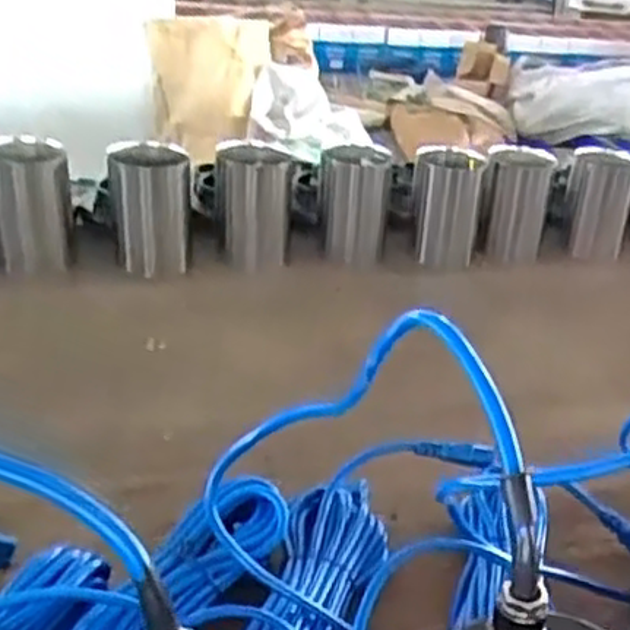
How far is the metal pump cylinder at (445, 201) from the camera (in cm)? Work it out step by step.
Edges: (453, 147), (436, 271)
Actual span ≈ 16.6 cm
Apparent span = √((453 - 436)² + (271 - 147)²) = 125 px
Focal length ≈ 950 px
Depth = focal length × actual span / apparent span = 950 × 16.6 / 125 = 126.2 cm
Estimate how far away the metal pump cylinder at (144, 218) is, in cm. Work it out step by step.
Edges: (147, 141), (152, 279)
Actual span ≈ 16.2 cm
Apparent span = √((152 - 147)² + (279 - 141)²) = 138 px
Depth = focal length × actual span / apparent span = 950 × 16.2 / 138 = 111.5 cm
